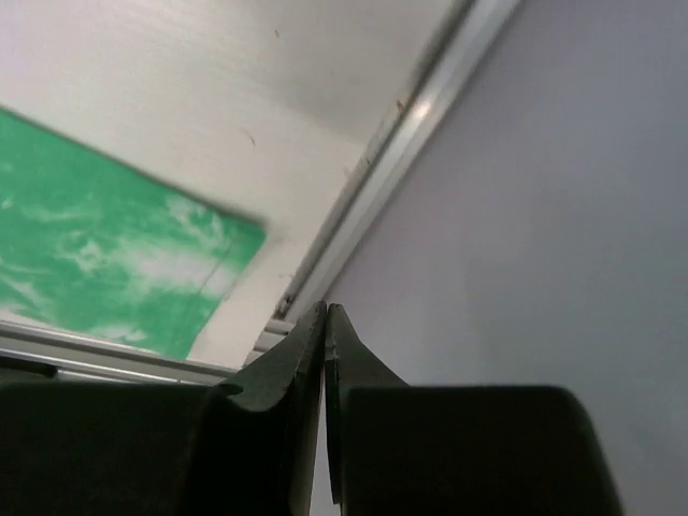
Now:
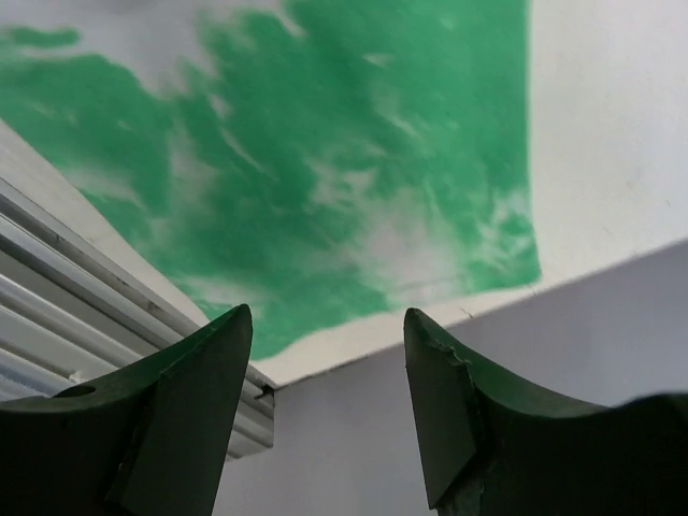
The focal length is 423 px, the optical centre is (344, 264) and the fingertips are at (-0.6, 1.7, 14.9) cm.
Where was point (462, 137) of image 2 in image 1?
[102, 196]
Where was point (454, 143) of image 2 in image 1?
[102, 203]
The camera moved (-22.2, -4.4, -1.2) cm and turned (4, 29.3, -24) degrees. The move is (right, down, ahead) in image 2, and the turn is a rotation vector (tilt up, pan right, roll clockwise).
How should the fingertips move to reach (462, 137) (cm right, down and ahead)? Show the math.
In image 1: (102, 196)
Lens distortion: small
With the camera's turn undone = (102, 196) rotated by (-4, -29.3, 24) degrees = (-242, -14)
Parallax in x = -242 - 462 = -704 px
Pixels from centre = -242 - 344 = -586 px
Depth = (focal length · move right - pixels from centre · move ahead) / parallax = (423 · (-22.2) - (-586) · (-1.2)) / (-704) = (-9390.6 - 703.2) / (-704) = -10093.8 / (-704) = 14.3 cm
Right of the camera = (x - centre x) · depth / focal length = (462 - 344) · 14.3 / 423 = 4.0 cm
Down from the camera = (y - centre y) · depth / focal length = (137 - 264) · 14.3 / 423 = -4.3 cm
From the fingertips = (right, down, depth) - fingertips = (4.0, -4.3, 14.3) - (-0.6, 1.7, 14.9) = (4.6, -6.0, -0.6) cm
Between the fingers? no
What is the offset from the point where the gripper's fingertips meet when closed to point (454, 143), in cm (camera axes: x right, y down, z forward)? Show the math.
In image 1: (102, 203)
Lens distortion: small
With the camera's turn undone = (102, 203) rotated by (-4, -29.3, 24) degrees = (-249, -5)
Parallax in x = -249 - 454 = -703 px
Pixels from centre = -249 - 344 = -593 px
Depth = (focal length · move right - pixels from centre · move ahead) / parallax = (423 · (-22.2) - (-593) · (-1.2)) / (-703) = (-9390.6 - 711.6) / (-703) = -10102.2 / (-703) = 14.4 cm
Right of the camera = (x - centre x) · depth / focal length = (454 - 344) · 14.4 / 423 = 3.7 cm
Down from the camera = (y - centre y) · depth / focal length = (143 - 264) · 14.4 / 423 = -4.1 cm
From the fingertips = (right, down, depth) - fingertips = (3.7, -4.1, 14.4) - (-0.6, 1.7, 14.9) = (4.3, -5.8, -0.5) cm
Between the fingers? no
